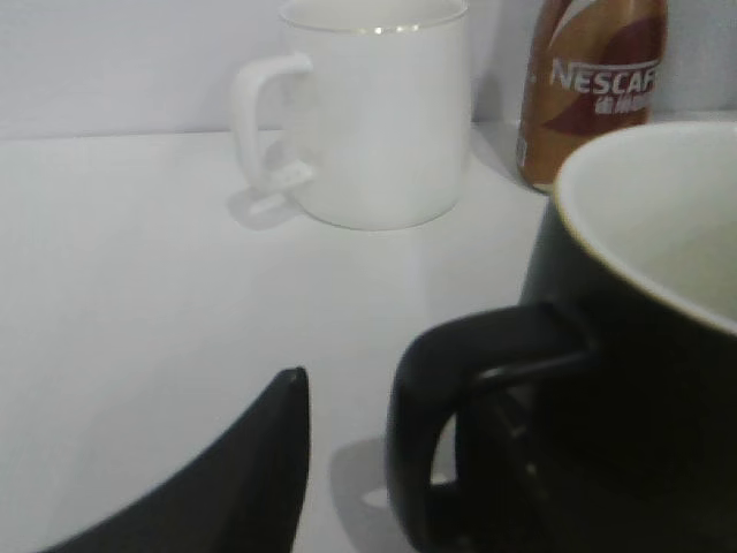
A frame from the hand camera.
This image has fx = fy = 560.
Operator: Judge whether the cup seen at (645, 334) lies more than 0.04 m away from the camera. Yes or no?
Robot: yes
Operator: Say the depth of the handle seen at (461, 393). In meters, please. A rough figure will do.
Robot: The camera is 0.09 m from the handle seen at (461, 393).
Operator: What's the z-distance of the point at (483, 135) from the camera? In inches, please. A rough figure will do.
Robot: Looks like 14 in.
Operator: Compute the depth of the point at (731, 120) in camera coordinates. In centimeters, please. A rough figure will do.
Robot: Roughly 36 cm from the viewpoint.
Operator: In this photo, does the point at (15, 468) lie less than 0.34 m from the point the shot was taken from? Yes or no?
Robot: yes
